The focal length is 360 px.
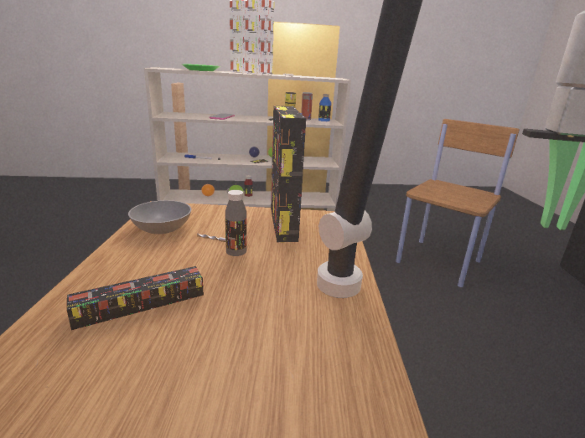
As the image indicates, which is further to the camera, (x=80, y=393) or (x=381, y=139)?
(x=381, y=139)

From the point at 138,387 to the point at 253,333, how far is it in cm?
16.7

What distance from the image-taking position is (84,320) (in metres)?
0.547

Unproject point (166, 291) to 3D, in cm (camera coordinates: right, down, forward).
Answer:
(-20.7, 11.9, 59.7)

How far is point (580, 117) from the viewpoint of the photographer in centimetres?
31.3

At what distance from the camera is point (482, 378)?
4.638ft

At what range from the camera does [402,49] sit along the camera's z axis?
1.514ft

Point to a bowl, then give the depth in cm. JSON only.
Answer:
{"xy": [160, 214], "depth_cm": 90.7}

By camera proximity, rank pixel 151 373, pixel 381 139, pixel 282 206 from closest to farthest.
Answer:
pixel 151 373 → pixel 381 139 → pixel 282 206

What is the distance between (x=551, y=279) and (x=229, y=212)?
2.222 metres

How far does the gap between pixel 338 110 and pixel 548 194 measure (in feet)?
5.135

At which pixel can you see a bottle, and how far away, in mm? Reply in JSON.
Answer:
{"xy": [235, 224], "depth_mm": 736}

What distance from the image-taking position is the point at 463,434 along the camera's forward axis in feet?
3.920

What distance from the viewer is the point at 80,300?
550 mm

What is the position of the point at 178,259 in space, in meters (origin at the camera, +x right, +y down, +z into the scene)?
(-0.235, 0.082, 0.744)

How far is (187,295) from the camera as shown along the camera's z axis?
61.9cm

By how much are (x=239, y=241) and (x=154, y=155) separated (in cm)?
114.0

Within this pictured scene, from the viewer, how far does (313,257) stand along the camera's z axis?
0.775 metres

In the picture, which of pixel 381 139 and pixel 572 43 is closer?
pixel 572 43

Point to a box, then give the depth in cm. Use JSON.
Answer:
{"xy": [132, 296], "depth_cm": 57.1}
